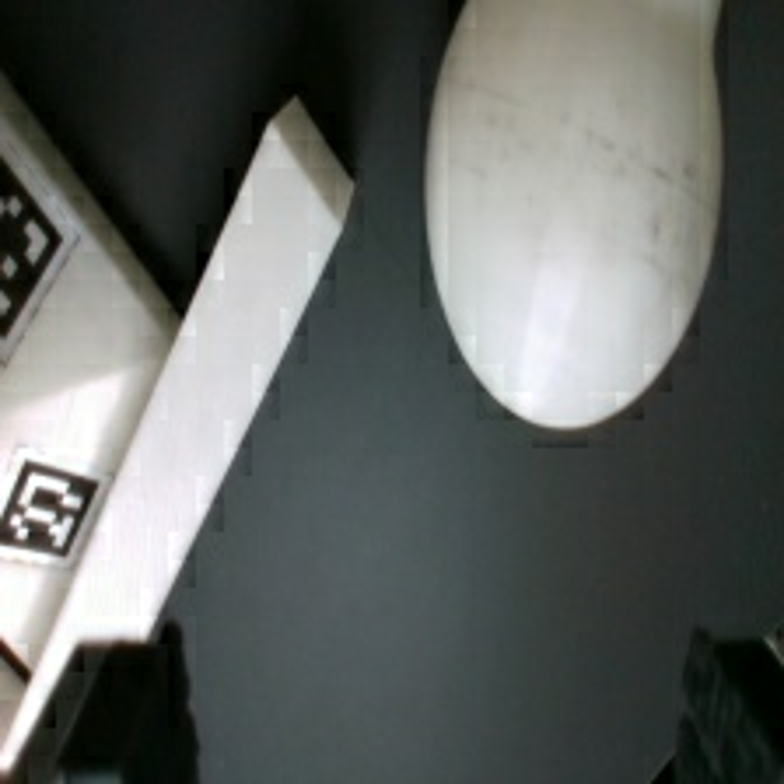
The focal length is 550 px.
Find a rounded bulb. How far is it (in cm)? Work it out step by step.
Position in the image: (561, 211)
Edges: (428, 215), (715, 215)
Size in pixels = 715 - 428 = 287 px
Actual size ≈ 5.2 cm
Depth = focal length * actual size / size in pixels = 550 * 5.2 / 287 = 10.0 cm
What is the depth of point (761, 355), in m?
0.16
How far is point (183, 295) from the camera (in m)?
0.16
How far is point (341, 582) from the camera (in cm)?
18.1
